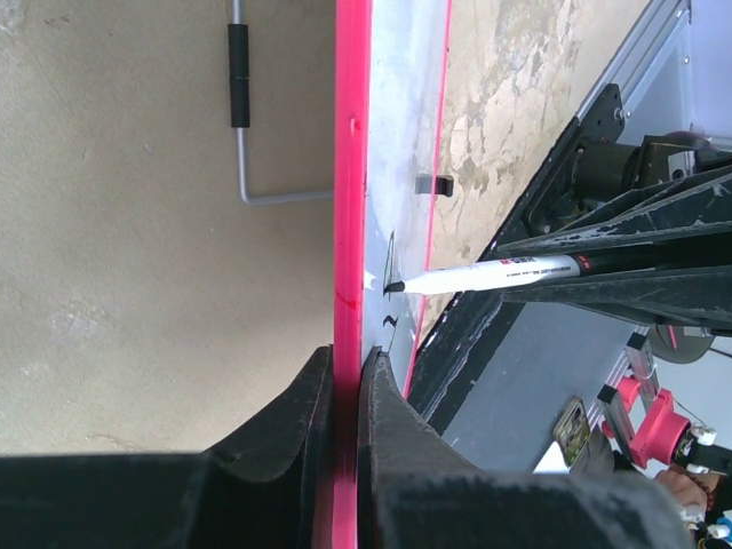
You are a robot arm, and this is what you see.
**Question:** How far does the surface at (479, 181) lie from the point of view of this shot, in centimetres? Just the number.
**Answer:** 44.8

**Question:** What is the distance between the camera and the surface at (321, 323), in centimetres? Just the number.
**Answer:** 36.7

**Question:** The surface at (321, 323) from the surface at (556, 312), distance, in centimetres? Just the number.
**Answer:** 38.6

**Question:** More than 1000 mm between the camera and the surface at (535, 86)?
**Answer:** no

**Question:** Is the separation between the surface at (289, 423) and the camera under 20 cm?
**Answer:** yes

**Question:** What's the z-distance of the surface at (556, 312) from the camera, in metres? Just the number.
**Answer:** 0.631

